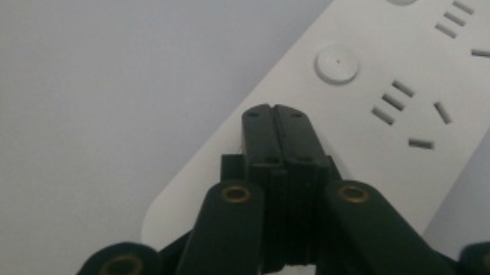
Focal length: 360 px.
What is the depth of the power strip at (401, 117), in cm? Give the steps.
Real size ≈ 6.7 cm
Edge pixels: (307, 32), (461, 170)
Size in pixels = √((461 - 307)² + (170 - 32)²) = 207 px
Distance = focal length × real size / size in pixels = 360 × 6.7 / 207 = 11.7 cm
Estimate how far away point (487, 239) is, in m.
0.133
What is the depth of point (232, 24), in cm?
17.2
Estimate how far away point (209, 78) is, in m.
0.161
